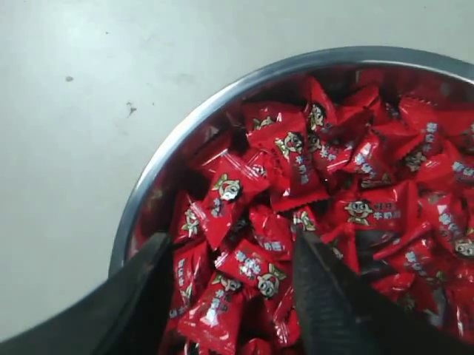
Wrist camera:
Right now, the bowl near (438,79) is 12.2 centimetres from the gripper tips.
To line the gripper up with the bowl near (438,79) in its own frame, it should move 9.2 centimetres to the right and 4.9 centimetres up.
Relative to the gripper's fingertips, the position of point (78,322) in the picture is lower.
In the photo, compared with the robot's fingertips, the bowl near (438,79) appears higher.
